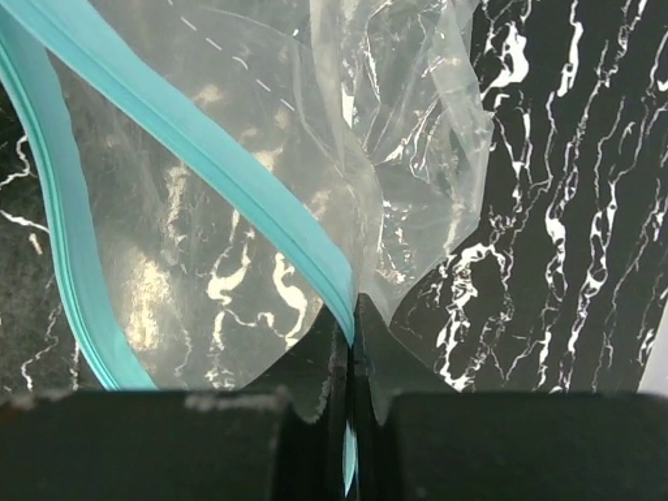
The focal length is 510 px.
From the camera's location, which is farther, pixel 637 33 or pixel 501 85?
pixel 637 33

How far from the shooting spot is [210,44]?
26.7 cm

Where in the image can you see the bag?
[324, 77]

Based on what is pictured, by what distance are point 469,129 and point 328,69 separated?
10.9 cm

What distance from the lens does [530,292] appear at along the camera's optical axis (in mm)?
411

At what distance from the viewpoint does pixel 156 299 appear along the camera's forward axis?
29.4cm

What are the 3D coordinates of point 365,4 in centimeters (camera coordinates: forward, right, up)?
(29.2, 1.8, 14.3)

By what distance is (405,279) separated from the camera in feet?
1.18

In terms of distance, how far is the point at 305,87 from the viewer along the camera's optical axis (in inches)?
11.55

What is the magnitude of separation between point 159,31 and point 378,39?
0.12 meters

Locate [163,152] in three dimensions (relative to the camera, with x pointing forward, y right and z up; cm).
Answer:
(27.2, -9.0, 5.2)

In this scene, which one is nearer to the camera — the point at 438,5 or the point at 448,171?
the point at 438,5

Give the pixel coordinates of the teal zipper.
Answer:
[168,129]

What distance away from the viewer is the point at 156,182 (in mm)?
275

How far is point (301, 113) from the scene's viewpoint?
29.7 cm

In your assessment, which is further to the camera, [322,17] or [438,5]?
[438,5]

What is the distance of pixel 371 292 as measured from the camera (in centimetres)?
35.2

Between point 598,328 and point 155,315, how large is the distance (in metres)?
0.38

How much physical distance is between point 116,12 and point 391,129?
0.541 ft
